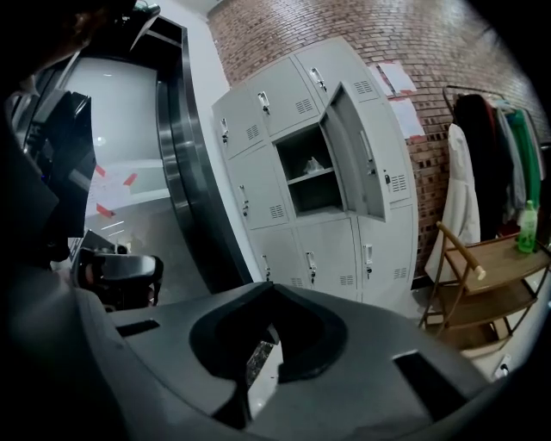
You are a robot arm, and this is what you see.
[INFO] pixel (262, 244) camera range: 80cm
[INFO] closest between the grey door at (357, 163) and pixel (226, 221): the grey door at (357, 163)
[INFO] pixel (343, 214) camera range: 56cm
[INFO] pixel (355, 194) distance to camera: 43cm
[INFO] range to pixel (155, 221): 56cm
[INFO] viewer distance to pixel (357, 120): 27cm
